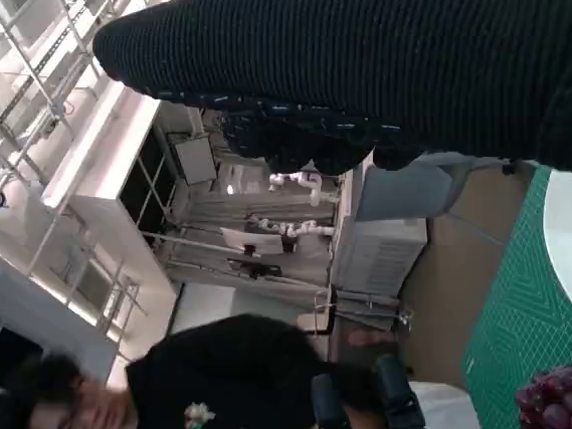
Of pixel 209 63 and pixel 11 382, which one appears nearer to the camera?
pixel 209 63

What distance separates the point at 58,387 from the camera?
27.74 inches

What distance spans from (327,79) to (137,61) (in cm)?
4.2

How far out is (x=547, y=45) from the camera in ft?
0.18

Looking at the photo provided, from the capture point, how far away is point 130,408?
2.499ft

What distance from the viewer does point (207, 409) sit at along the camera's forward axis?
2.441ft

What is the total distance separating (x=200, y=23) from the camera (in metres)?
0.08

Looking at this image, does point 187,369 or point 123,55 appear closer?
point 123,55

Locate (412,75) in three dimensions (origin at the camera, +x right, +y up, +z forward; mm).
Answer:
(21, 23, 66)

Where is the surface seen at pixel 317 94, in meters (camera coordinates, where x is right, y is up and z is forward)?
(0.006, 0.022, 0.074)

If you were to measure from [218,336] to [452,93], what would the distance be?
0.83m

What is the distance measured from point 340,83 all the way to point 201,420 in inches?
31.22

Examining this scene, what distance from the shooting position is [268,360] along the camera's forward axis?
79.1 centimetres

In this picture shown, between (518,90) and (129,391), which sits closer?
(518,90)

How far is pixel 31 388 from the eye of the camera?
2.263 feet

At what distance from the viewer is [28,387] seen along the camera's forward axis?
0.69m

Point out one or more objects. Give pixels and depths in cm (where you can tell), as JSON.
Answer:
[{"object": "grapes", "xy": [568, 408]}, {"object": "person", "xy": [237, 395], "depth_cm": 75.1}]

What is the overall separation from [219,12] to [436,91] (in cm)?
4.4
